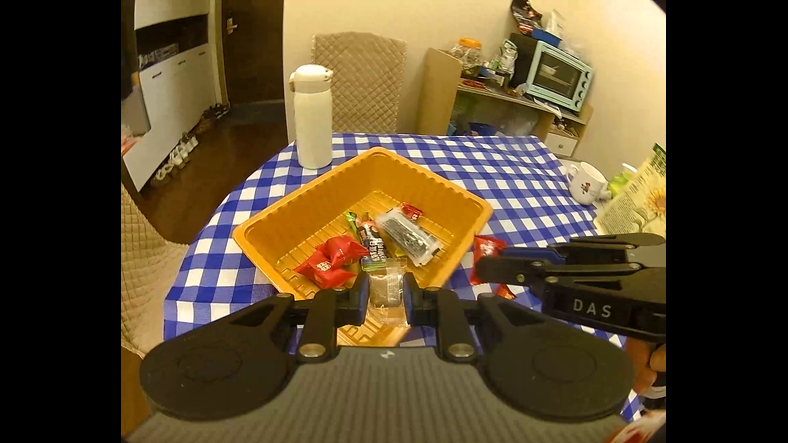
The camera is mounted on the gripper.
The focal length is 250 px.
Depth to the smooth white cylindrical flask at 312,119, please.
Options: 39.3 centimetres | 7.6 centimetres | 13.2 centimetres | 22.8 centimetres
39.3 centimetres
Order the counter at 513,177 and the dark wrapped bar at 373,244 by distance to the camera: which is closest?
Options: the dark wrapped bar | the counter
the dark wrapped bar
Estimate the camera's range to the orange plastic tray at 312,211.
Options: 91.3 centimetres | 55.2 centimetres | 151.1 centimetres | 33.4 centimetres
33.4 centimetres
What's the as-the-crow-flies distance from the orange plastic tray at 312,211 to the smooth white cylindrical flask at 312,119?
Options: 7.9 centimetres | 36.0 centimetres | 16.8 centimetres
16.8 centimetres
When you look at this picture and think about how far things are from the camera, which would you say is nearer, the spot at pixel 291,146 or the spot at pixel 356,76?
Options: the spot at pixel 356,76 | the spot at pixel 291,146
the spot at pixel 291,146
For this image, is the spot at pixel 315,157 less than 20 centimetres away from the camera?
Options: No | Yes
No
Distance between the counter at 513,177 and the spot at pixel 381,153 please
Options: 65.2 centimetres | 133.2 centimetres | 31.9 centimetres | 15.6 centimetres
31.9 centimetres
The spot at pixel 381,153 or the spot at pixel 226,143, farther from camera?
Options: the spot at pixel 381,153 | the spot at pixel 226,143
the spot at pixel 226,143
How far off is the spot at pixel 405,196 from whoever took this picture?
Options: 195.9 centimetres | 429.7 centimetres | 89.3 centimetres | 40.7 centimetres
40.7 centimetres
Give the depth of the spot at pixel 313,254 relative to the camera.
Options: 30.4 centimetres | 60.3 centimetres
30.4 centimetres
